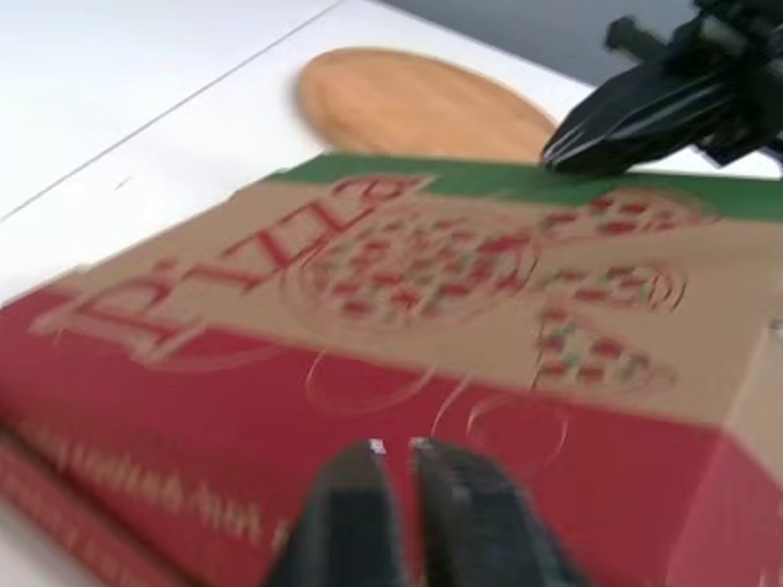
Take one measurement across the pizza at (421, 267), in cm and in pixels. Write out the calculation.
True span ≈ 7.4 cm
Edges: (292, 272), (534, 263)
Apparent span = sqrt((534 - 292)^2 + (272 - 263)^2) = 242 px
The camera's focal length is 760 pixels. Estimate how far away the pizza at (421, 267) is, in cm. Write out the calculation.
Distance from the camera = focal length * true span / apparent span = 760 * 7.4 / 242 = 23.2 cm
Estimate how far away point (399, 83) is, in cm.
55.2
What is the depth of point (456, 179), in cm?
29.3
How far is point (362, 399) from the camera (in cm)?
17.3
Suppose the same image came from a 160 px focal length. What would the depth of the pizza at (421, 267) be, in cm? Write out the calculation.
Distance from the camera = focal length * true span / apparent span = 160 * 7.4 / 242 = 4.9 cm
